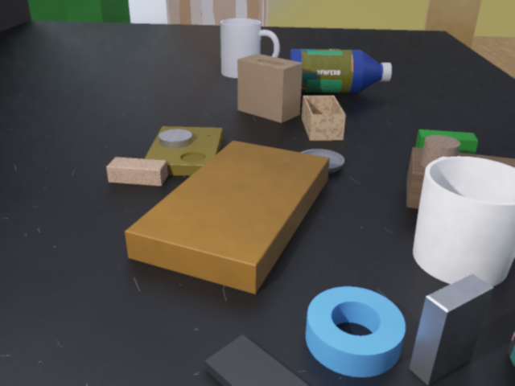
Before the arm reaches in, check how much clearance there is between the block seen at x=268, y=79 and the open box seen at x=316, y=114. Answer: 1.2 cm.
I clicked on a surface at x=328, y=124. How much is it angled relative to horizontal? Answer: 90°.
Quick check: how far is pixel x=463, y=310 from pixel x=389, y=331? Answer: 5.1 cm.
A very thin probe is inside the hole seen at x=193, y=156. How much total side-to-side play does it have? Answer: 2.8 cm.
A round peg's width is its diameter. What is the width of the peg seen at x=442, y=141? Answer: 3.2 cm.
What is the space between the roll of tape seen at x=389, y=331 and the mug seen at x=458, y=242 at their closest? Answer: 6.9 cm.
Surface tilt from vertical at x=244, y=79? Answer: 0°.
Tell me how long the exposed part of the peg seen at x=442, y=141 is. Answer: 2.5 cm.
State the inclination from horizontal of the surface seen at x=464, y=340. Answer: 90°.
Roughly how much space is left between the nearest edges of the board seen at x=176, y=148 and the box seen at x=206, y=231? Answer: 0.4 cm.
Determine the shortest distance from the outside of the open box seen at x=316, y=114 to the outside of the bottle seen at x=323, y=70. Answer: 9.1 cm.
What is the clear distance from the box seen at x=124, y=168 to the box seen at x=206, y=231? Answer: 4.3 cm.
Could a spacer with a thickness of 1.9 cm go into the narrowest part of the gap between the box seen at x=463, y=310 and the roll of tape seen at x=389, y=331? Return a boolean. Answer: False
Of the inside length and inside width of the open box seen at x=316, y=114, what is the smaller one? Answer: 3.9 cm.
